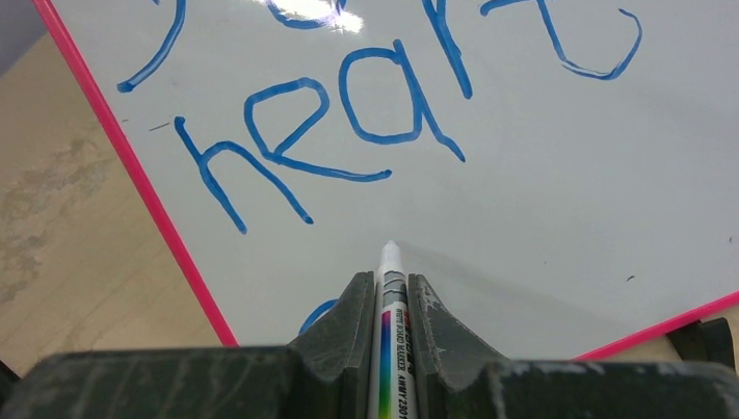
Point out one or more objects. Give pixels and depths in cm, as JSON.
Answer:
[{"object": "white marker", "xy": [386, 359], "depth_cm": 9.7}]

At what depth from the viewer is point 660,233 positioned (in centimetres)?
19.8

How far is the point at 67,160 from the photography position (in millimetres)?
425

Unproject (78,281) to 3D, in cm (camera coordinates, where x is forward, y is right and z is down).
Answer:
(35.6, -22.1, 5.5)

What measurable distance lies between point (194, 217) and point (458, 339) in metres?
0.14

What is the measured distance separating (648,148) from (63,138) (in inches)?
19.02

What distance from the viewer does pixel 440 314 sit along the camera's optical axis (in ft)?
0.34

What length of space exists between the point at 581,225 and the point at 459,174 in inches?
2.40

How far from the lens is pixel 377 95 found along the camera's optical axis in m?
0.19

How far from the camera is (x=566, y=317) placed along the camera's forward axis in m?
0.21

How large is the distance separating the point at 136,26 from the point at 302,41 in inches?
2.51

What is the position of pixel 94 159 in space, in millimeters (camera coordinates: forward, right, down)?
(416, -245, -44)

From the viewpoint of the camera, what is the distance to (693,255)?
0.20 meters

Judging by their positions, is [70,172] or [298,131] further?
[70,172]

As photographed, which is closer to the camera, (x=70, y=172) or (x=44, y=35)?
(x=70, y=172)

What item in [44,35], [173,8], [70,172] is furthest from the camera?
[44,35]

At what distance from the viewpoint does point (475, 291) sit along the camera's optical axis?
202mm

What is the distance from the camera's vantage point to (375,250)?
19.8cm
